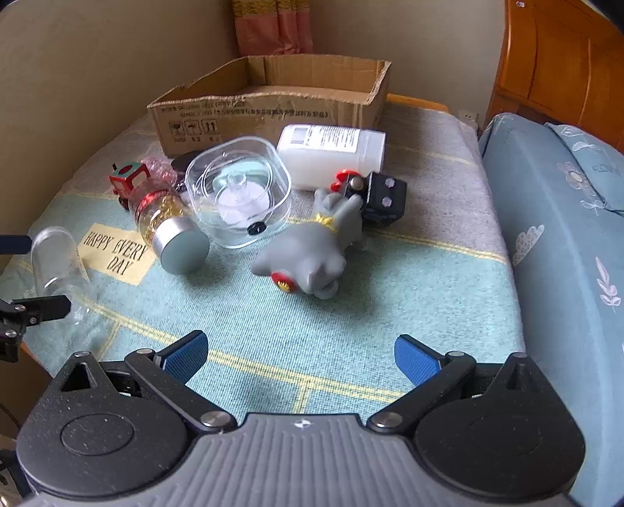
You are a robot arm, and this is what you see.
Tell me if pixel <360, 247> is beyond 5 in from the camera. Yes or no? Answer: Yes
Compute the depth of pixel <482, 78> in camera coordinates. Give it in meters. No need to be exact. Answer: Maybe 0.78 m.
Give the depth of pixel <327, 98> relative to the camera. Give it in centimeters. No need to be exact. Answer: Around 22 cm.
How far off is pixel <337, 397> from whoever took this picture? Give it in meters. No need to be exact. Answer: Estimated at 0.15 m.
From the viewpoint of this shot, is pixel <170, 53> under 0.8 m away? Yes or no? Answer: Yes
